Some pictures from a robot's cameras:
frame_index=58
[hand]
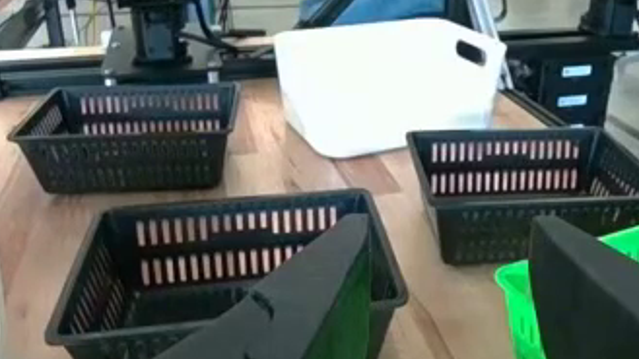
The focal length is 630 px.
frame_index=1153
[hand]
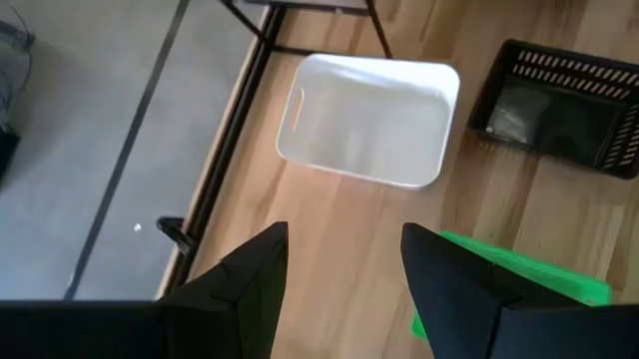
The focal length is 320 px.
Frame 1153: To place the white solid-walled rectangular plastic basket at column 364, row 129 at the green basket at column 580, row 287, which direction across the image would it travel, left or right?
right
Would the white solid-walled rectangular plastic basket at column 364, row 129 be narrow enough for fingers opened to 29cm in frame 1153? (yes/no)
yes
